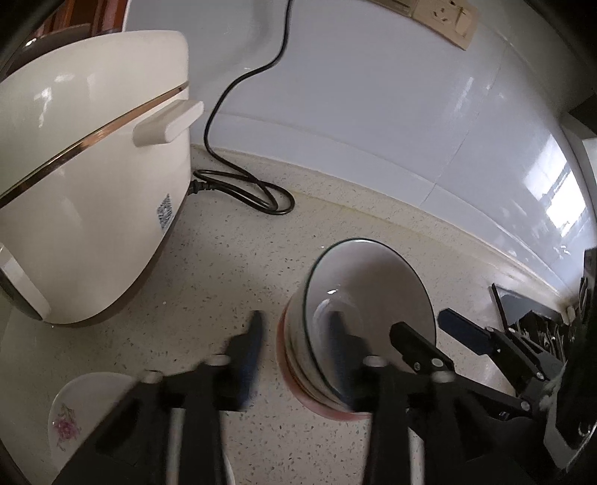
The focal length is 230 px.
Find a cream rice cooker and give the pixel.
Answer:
(86, 168)

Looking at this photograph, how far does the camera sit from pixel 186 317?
0.614 ft

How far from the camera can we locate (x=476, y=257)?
38.8cm

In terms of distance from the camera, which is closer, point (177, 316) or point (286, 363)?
point (286, 363)

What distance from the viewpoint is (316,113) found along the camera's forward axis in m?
0.271

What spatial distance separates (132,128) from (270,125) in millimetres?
218

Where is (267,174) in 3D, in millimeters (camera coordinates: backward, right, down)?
(-332, -42, -119)

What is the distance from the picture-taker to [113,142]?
99 mm

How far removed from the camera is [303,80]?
0.240 metres

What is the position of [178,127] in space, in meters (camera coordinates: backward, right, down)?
(-0.125, -0.079, -0.085)

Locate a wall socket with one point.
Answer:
[444, 18]

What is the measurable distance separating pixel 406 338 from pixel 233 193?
0.851 feet

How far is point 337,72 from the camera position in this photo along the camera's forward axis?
0.227 meters

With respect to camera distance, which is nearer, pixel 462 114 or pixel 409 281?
pixel 409 281

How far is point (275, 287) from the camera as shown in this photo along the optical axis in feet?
0.761

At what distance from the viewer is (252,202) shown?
30.3cm

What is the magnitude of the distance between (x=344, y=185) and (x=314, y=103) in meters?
0.132

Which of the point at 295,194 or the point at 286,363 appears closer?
the point at 286,363

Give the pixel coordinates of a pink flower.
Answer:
(66, 428)

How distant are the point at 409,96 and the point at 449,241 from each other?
0.277 m
